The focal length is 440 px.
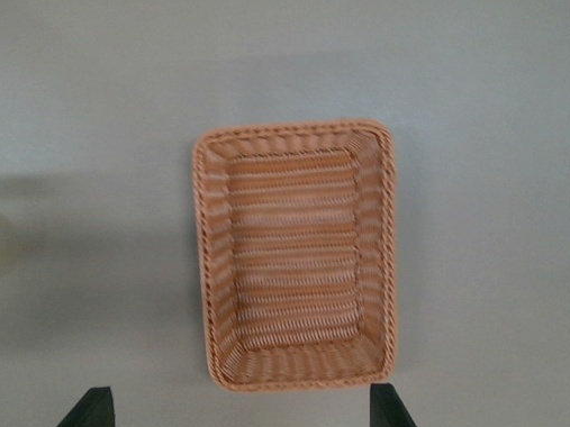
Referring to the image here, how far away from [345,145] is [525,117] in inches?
9.51

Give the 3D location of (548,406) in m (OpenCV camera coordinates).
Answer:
(0.382, 0.280, 0.625)

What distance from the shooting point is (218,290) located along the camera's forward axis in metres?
0.565

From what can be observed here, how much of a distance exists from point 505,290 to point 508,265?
0.035m

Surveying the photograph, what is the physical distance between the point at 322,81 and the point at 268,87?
0.071m

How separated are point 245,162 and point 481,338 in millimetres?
414

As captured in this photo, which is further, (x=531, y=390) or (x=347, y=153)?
(x=531, y=390)

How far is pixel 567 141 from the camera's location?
586 mm

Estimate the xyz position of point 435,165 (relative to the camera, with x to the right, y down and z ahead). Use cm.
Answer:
(20.1, -6.3, 59.0)

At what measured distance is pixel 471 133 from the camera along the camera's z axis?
585mm

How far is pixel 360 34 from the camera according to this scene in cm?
57.2

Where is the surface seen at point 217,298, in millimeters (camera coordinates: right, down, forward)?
(-89, 111, 563)

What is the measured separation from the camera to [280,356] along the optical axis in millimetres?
605

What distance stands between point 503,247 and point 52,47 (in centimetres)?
66.3

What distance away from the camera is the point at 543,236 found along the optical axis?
59.9 centimetres

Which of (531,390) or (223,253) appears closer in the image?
(223,253)

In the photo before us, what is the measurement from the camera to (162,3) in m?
0.567

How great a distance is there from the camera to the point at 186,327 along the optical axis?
2.001 ft

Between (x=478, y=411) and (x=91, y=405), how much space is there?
64.2cm

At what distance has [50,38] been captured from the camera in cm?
57.0
